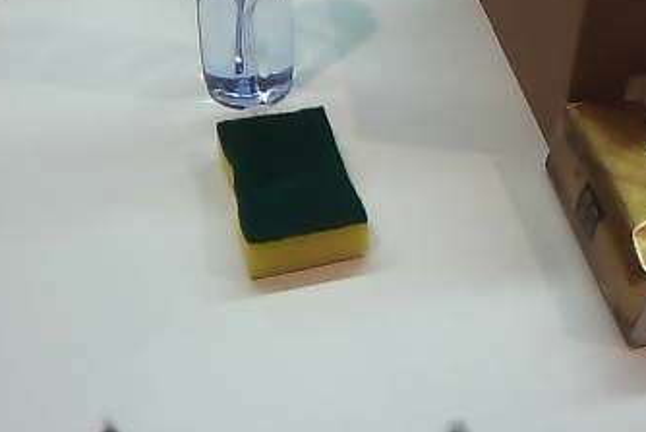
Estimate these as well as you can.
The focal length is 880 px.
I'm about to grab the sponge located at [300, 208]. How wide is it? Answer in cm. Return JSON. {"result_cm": 6.6}
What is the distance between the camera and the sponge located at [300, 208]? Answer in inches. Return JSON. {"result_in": 19.4}
